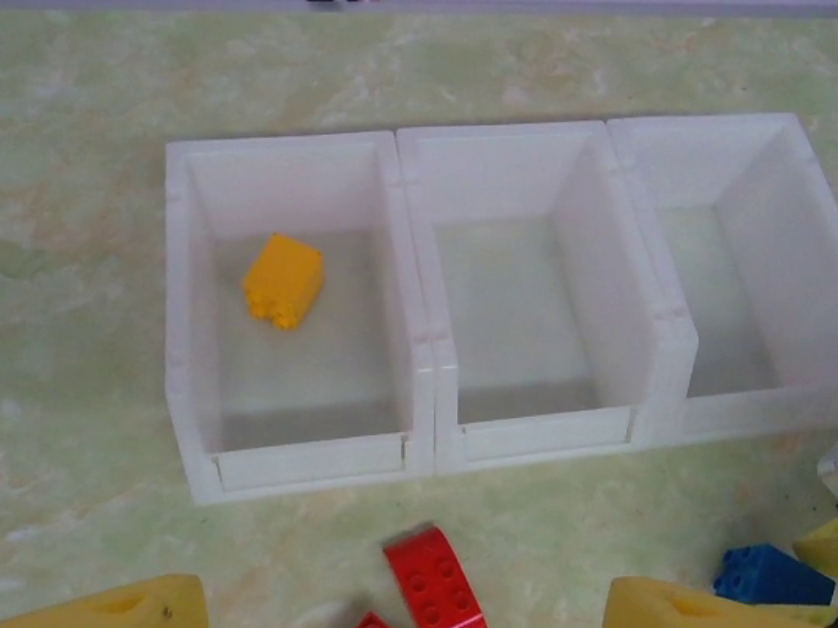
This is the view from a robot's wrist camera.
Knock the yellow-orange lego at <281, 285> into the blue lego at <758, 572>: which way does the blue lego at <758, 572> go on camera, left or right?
right
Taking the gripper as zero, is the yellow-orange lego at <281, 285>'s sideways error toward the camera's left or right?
left
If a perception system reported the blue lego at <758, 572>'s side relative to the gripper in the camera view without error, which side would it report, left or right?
right
